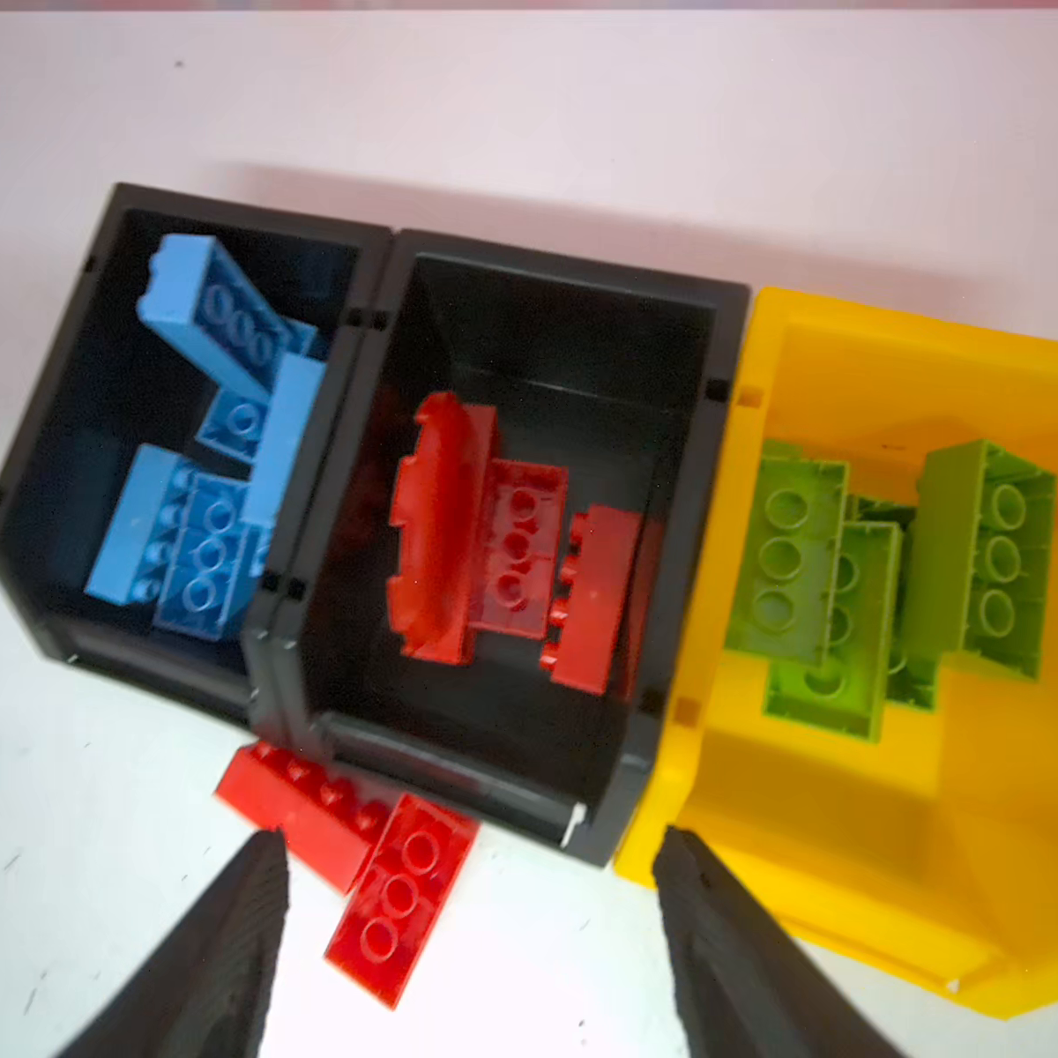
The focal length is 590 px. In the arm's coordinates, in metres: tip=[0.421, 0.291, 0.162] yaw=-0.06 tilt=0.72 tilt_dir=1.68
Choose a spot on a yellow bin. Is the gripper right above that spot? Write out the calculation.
Yellow bin: pixel (1025, 824)
Where the gripper would land: (525, 773)
Gap right in the picture: about 0.147 m
Gap up in the picture: about -0.008 m
Picture right, in the arm's axes = (cos(yaw), sin(yaw)) = (cos(-0.06), sin(-0.06)) = (0.998, -0.060)
Picture up, in the arm's axes = (-sin(yaw), cos(yaw)) = (0.060, 0.998)
Move = gap right * picture right + gap up * picture up = 0.147 * (0.998, -0.060) + (-0.008) * (0.060, 0.998) = (0.146, -0.017) m
Goal = tip + move = (0.421, 0.291) + (0.146, -0.017) = (0.567, 0.274) m
Distance to move = sqrt(0.146^2 + (-0.017)^2) = 0.147 m
Lined up (within 0.02 m)? 0.147 >= 0.02, so no
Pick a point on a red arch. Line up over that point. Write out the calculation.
Red arch: pixel (431, 540)
Where the gripper would land: (525, 773)
Gap right in the picture: about -0.031 m
Gap up in the picture: about 0.072 m
Picture right, in the arm's axes = (cos(yaw), sin(yaw)) = (cos(-0.06), sin(-0.06)) = (0.998, -0.060)
Picture up, in the arm's axes = (-sin(yaw), cos(yaw)) = (0.060, 0.998)
Move = gap right * picture right + gap up * picture up = -0.031 * (0.998, -0.060) + 0.072 * (0.060, 0.998) = (-0.027, 0.074) m
Goal = tip + move = (0.421, 0.291) + (-0.027, 0.074) = (0.394, 0.365) m
Distance to move = sqrt((-0.027)^2 + 0.074^2) = 0.079 m
Lined up before the move (within 0.02 m)? 0.079 >= 0.02, so no
